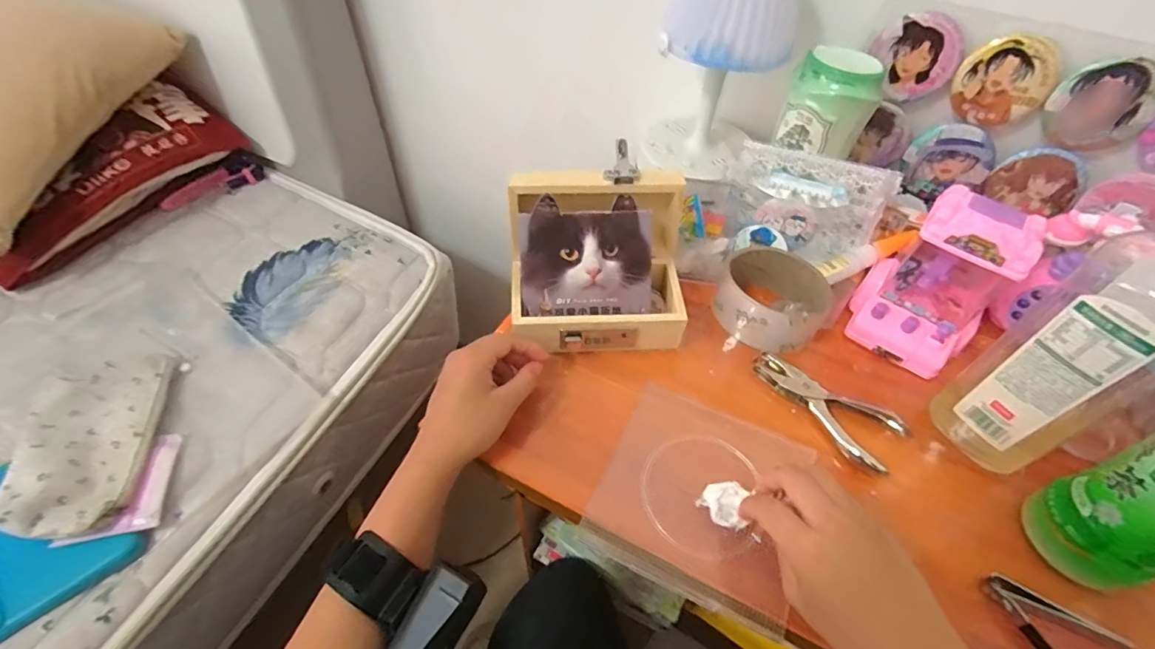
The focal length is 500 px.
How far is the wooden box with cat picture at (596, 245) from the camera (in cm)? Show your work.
Edge pixels: (619, 140), (618, 350)
Physical size ≈ 17.9 cm
Size in pixels = √((619 - 618)² + (350 - 140)²) = 210 px
Distance = focal length × physical size / size in pixels = 500 × 17.9 / 210 = 42.6 cm
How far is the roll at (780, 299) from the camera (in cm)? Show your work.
Edge pixels: (713, 300), (833, 300)
Physical size ≈ 11.0 cm
Size in pixels = 833 - 713 = 120 px
Distance = focal length × physical size / size in pixels = 500 × 11.0 / 120 = 45.8 cm
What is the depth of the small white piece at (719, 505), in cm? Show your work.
Edge pixels: (700, 495), (749, 495)
Physical size ≈ 3.4 cm
Size in pixels = 749 - 700 = 49 px
Distance = focal length × physical size / size in pixels = 500 × 3.4 / 49 = 34.7 cm
